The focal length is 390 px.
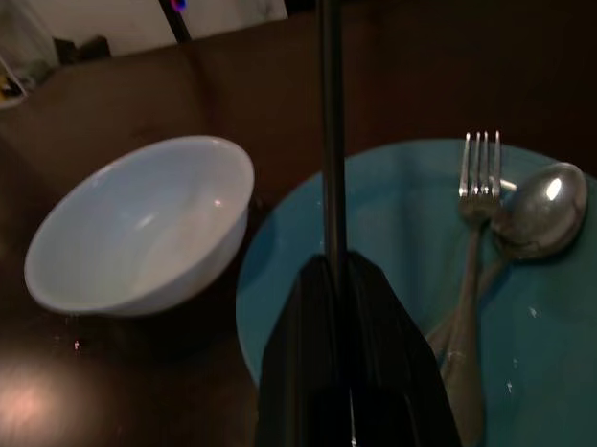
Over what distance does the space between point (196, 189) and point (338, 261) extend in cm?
18.6

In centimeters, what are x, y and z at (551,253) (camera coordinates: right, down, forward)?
(11.8, 1.4, 18.0)

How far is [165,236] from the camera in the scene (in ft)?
0.86

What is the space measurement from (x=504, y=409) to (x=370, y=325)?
0.352 feet

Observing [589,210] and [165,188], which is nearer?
[589,210]

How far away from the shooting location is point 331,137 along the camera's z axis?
0.10 m

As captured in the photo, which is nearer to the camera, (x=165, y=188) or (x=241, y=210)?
(x=241, y=210)

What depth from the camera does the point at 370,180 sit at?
0.24 meters

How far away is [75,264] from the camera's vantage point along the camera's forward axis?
9.50 inches

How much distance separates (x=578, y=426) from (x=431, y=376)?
10.7 cm

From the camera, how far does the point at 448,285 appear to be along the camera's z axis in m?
0.19

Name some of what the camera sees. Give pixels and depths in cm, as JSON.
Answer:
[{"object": "round teal plate", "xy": [393, 215], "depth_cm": 22.3}, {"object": "metal spoon", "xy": [536, 212], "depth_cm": 19.0}, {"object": "thin dark rod", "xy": [331, 122], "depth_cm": 10.2}, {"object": "metal fork", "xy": [473, 235], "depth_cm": 20.2}]

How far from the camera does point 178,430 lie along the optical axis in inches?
6.91

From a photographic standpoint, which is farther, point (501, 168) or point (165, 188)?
point (165, 188)

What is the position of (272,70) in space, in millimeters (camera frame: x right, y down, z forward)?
(-30, -176, 443)

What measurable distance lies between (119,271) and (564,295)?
0.807 feet

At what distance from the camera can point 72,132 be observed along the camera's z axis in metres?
0.47

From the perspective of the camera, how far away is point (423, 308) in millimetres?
180
